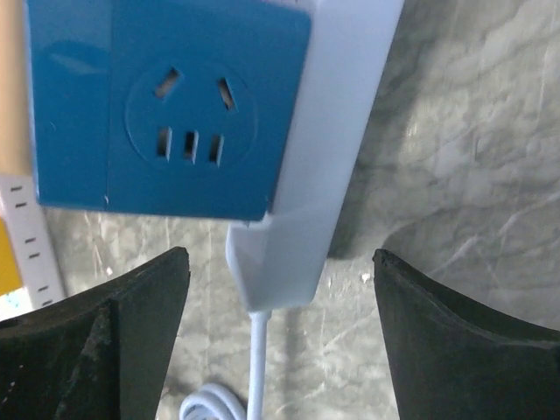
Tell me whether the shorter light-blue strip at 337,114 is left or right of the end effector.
Right

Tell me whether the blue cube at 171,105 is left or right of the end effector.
Left

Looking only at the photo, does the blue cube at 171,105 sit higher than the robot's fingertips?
Yes

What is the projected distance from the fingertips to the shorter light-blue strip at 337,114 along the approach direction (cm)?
Roughly 0.7cm

